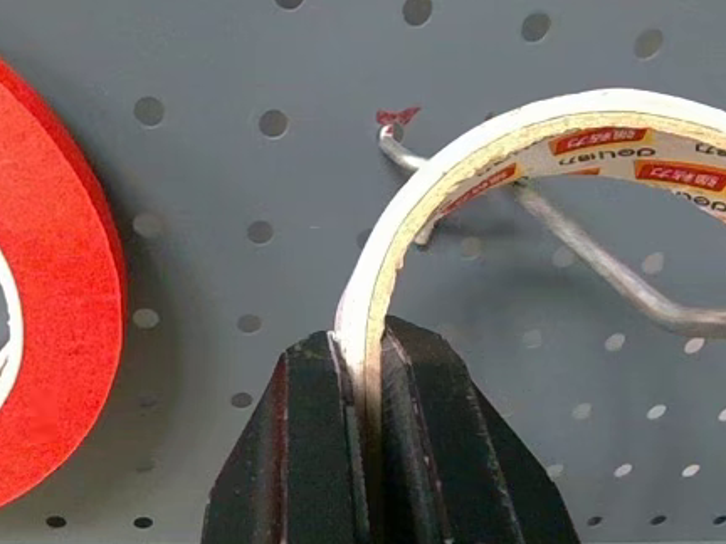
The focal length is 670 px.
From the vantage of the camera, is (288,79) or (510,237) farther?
(510,237)

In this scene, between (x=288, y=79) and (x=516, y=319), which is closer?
(x=288, y=79)

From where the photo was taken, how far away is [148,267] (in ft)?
0.460

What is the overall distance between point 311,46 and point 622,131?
0.188 ft

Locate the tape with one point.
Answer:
(570, 141)

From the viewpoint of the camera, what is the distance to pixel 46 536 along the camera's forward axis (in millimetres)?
178

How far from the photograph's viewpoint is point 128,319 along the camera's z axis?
0.472ft

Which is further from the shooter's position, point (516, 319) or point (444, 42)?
point (516, 319)

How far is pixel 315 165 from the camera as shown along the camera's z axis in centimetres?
13.9

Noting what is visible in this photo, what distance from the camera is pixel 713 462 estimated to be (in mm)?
212

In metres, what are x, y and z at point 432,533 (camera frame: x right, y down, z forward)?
(0.006, 0.024, 0.061)

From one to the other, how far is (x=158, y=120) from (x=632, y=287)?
96mm

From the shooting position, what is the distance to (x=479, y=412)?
7.4cm

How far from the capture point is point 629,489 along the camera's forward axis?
8.36 inches

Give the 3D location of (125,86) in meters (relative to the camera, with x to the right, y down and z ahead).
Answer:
(-0.046, -0.036, 0.125)

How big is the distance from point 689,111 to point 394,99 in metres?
0.053

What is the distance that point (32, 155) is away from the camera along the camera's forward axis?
0.356 ft
